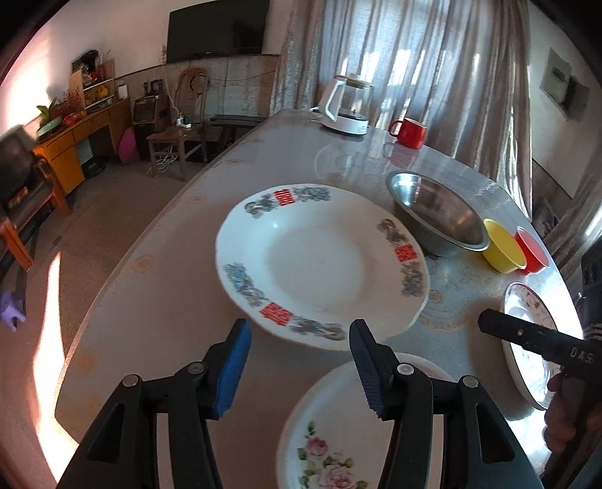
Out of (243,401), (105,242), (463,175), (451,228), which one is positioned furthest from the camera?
(105,242)

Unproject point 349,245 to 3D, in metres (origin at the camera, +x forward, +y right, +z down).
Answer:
(0.254, 0.056, -0.019)

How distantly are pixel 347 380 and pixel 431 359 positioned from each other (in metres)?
0.100

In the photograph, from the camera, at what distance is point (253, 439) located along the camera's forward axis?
0.124 metres

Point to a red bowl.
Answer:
(532, 248)

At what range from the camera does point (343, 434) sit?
128mm

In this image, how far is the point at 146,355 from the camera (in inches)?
5.84

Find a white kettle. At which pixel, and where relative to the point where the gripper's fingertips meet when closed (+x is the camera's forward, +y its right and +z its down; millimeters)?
(347,105), offset (375, 130, -455)

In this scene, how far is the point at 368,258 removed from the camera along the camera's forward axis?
0.242 metres

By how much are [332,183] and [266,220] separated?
0.169 metres

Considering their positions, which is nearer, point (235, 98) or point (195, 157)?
point (235, 98)

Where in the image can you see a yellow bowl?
(502, 245)

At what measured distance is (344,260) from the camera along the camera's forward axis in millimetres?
241

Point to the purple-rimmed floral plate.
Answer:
(517, 303)

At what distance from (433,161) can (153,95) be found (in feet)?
8.003

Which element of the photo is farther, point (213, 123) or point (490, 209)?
point (213, 123)

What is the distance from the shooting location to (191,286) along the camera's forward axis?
199 millimetres

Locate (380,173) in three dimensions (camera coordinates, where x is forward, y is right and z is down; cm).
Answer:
(41.8, 16.1, -17.8)

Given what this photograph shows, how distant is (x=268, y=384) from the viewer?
0.153 metres

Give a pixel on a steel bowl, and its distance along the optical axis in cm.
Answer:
(440, 214), 31.5 cm

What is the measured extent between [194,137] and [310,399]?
7.535ft

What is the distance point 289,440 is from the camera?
0.352 ft

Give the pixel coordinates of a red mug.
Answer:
[409, 131]
